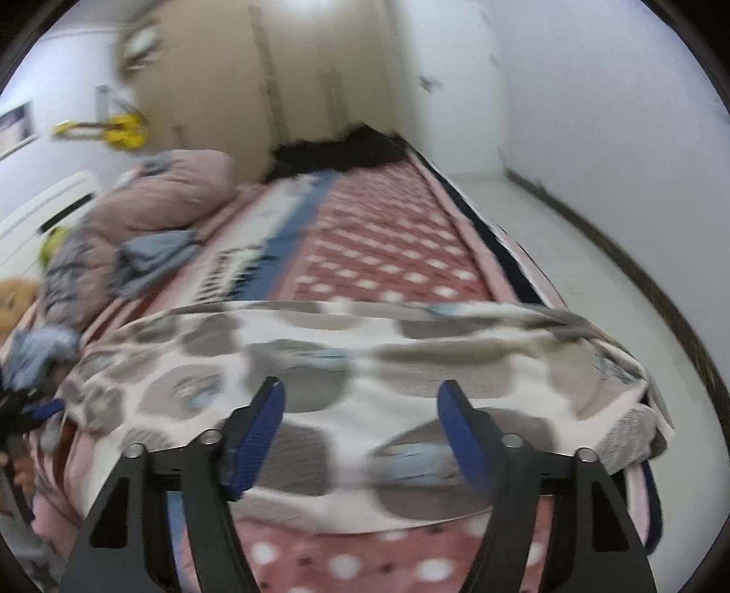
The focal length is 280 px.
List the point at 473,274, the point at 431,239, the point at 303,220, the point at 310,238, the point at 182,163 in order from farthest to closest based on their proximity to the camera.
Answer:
the point at 182,163
the point at 303,220
the point at 310,238
the point at 431,239
the point at 473,274

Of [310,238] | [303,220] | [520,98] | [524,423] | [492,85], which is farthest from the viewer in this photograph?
[492,85]

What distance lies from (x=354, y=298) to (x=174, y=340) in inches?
9.45

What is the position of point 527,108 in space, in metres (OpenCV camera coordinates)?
(1.352, -1.624, 1.503)

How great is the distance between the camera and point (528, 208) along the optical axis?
1.690 m

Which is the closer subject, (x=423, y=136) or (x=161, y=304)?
(x=161, y=304)

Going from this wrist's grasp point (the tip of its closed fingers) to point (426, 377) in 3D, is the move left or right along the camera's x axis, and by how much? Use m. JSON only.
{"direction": "right", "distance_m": 0.051}

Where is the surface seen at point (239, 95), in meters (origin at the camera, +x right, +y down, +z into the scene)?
(-0.861, -1.558, 1.453)

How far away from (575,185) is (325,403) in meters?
2.017

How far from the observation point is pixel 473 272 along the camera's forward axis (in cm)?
32.7

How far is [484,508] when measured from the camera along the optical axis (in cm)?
13.2

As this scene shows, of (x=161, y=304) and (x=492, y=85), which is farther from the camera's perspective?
(x=492, y=85)

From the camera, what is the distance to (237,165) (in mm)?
1823

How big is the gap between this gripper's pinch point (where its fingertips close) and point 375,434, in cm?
7.0

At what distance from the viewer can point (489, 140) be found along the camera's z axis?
82.39 inches

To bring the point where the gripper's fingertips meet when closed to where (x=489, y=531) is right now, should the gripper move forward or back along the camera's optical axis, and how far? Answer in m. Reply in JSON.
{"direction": "back", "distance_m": 0.088}

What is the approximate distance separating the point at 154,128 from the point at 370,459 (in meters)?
2.736

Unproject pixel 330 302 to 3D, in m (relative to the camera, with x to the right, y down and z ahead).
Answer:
(-0.031, -0.010, 0.315)

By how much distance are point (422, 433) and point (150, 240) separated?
2.674 feet

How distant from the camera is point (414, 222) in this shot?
0.470 metres

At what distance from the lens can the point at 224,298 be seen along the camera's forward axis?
40.6cm

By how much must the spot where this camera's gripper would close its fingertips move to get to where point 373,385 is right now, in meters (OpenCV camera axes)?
(0.011, 0.020, 0.083)

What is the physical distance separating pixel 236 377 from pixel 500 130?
289.1 cm

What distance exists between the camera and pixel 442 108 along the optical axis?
195.3 centimetres

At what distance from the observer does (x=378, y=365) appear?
22.6 cm

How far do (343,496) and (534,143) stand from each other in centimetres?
251.0

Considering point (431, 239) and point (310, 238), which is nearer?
point (431, 239)
